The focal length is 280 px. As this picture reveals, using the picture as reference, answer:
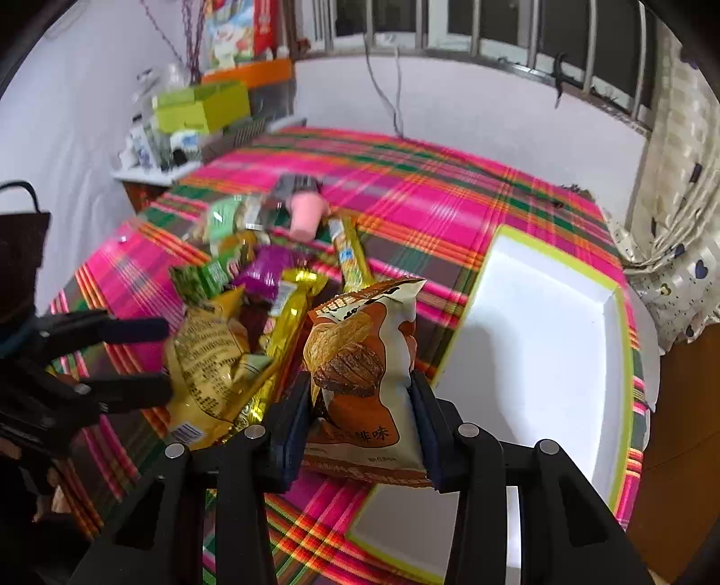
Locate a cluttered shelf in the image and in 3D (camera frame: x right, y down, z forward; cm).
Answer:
(180,135), at (-44.1, -42.2, 48.1)

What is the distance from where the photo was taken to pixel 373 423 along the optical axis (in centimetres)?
9.2

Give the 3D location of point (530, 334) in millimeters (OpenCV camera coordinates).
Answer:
(142, 23, 196)

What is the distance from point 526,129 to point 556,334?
573 millimetres

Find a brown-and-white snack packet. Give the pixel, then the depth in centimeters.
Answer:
[360,360], 10.1 centimeters

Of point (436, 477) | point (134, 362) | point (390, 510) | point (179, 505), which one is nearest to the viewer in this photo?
point (179, 505)

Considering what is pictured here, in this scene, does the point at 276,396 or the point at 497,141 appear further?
the point at 497,141

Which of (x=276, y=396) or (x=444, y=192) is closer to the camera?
(x=276, y=396)

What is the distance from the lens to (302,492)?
5.36 inches

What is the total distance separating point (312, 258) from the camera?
0.262 m

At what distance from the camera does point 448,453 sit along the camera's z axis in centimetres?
7.0

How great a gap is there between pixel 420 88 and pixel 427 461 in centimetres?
77.2

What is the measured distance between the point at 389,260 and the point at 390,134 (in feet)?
2.011

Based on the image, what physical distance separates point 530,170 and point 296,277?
665mm

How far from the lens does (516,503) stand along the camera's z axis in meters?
0.118

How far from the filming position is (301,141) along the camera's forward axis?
0.516 meters

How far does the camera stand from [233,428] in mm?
136

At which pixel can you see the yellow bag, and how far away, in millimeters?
(207, 360), 131 millimeters

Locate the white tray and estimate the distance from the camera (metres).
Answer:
(540,337), 0.193 metres

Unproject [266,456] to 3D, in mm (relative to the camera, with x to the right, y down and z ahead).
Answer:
(-28, 45, 70)

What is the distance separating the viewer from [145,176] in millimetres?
539
